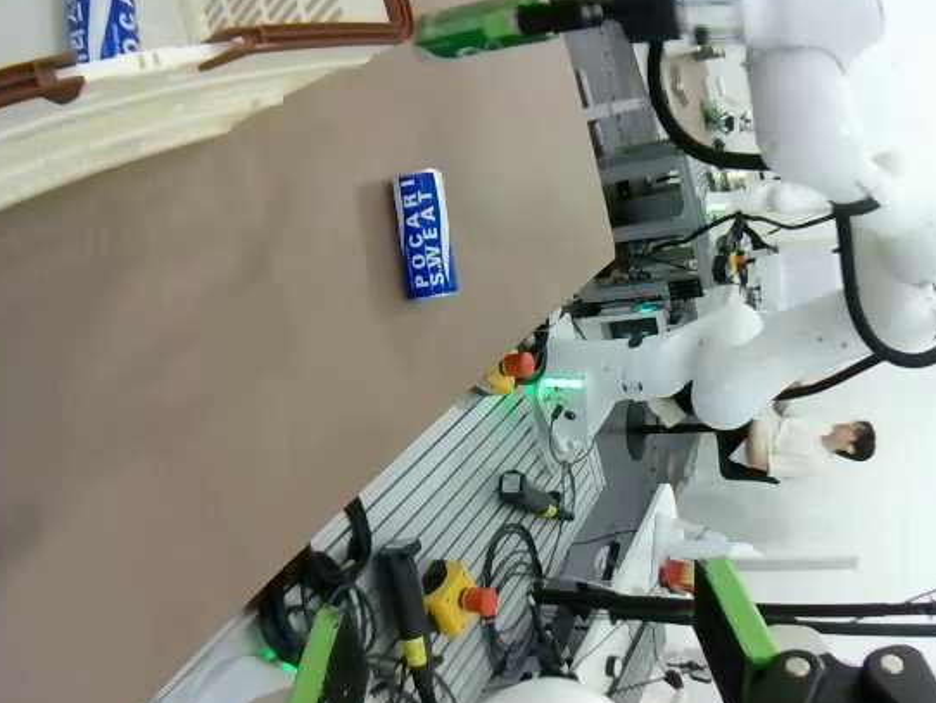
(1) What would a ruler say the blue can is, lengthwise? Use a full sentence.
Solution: In the real world, the longest dimension of the blue can is about 13.3 cm.
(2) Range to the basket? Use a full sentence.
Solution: The basket has a depth from the camera of 25.5 cm.
